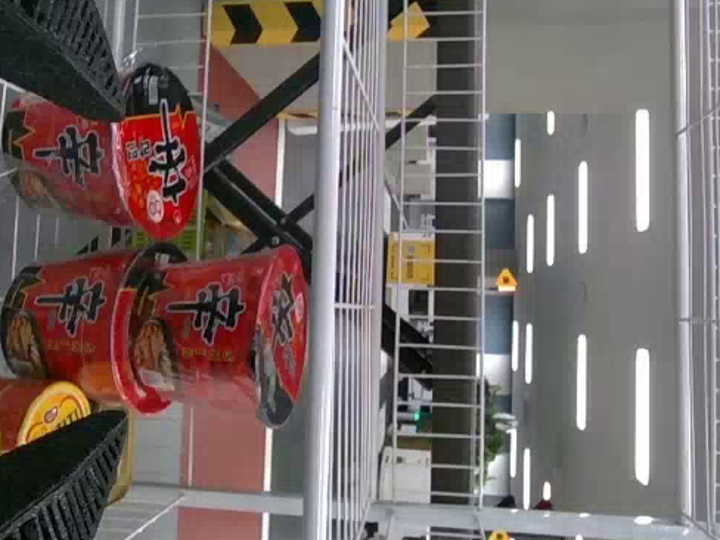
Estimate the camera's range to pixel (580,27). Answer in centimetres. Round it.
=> about 160 cm
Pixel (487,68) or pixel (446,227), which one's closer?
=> pixel (446,227)
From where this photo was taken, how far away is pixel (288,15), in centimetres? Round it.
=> about 166 cm
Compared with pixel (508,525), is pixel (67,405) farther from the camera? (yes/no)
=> no
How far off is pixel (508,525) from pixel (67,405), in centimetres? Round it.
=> about 39 cm
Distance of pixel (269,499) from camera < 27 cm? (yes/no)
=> no
